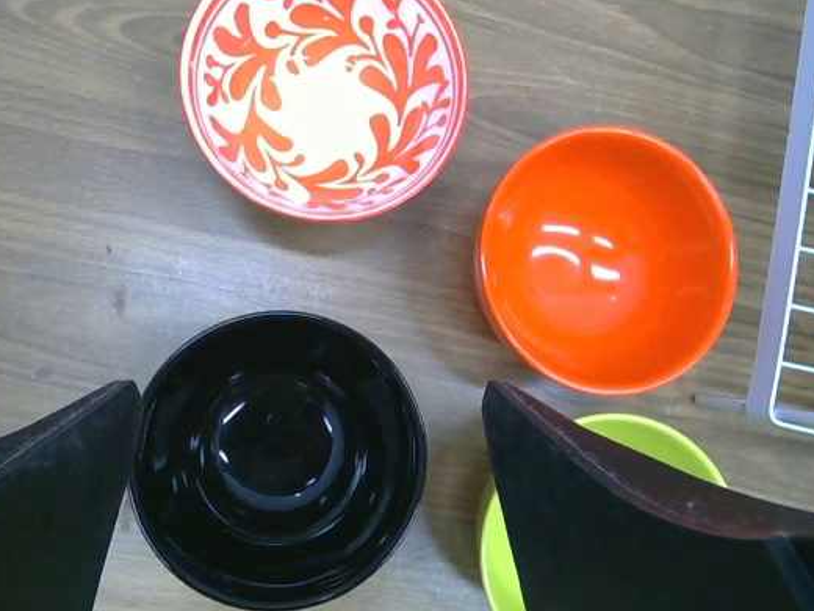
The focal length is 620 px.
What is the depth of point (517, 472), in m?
0.124
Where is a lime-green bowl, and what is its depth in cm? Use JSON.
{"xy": [647, 436], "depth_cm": 26.0}
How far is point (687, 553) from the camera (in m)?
0.064
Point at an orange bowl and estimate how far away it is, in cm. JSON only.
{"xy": [608, 257], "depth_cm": 28.1}
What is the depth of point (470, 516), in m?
0.297
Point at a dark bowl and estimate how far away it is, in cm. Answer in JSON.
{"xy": [277, 480], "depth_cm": 27.0}
